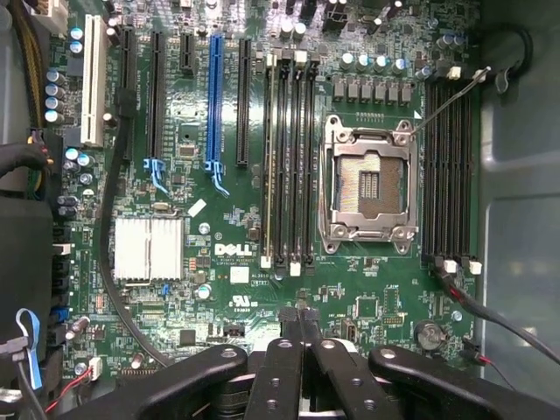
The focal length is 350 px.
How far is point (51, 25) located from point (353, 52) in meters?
0.21

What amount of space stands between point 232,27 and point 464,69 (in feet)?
0.57

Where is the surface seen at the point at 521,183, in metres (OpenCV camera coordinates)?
(0.167, -0.021, 0.234)

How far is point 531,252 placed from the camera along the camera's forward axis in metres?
0.22

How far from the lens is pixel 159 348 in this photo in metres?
0.24

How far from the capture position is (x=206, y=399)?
0.310 feet

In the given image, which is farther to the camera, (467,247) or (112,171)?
(467,247)

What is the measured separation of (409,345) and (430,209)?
10.6 cm

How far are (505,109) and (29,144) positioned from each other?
31.3 centimetres

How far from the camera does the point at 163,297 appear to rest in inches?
9.60

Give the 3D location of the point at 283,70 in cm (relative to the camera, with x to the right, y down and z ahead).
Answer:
(0.3, -10.2, 24.3)

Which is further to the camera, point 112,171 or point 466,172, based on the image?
point 466,172

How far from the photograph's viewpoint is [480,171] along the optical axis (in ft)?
0.89

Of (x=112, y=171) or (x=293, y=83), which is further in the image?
(x=293, y=83)

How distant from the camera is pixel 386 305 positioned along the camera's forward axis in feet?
0.86

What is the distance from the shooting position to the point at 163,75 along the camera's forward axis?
0.799ft

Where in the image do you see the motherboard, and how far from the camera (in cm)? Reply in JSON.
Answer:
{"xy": [255, 263], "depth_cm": 25.2}

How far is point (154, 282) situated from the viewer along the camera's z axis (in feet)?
0.80
